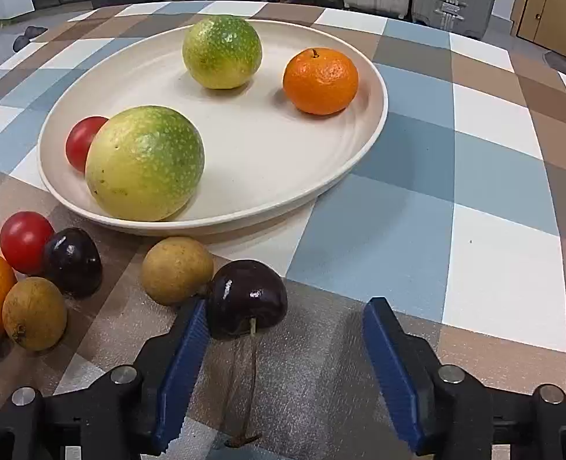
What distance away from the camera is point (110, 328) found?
0.417 feet

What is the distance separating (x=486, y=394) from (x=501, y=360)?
2.56 inches

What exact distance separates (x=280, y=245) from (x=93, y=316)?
0.085 metres

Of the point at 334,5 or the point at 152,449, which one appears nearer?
the point at 152,449

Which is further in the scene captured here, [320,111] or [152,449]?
[320,111]

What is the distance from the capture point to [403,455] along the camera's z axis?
0.098m

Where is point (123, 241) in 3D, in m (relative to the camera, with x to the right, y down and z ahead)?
(-0.073, 0.005, 0.153)

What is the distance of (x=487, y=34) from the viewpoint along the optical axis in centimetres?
139.2

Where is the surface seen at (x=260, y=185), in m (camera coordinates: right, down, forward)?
(-0.011, -0.021, 0.167)

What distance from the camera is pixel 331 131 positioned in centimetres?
18.8

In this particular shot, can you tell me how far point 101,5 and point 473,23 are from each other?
205.4 cm

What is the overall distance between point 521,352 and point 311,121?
0.159m

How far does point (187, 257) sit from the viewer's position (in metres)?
0.121

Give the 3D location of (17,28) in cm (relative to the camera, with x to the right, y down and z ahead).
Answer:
(-207.5, -154.3, 186.2)

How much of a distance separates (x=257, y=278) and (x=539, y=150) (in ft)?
0.667

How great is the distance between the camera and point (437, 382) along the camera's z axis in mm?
73

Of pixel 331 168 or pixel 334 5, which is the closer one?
pixel 331 168

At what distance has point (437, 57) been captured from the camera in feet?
0.847

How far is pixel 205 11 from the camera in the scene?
0.328m

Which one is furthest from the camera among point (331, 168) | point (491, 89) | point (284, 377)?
point (491, 89)

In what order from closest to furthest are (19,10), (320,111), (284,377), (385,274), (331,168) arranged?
(284,377), (385,274), (331,168), (320,111), (19,10)

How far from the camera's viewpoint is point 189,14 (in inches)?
12.87
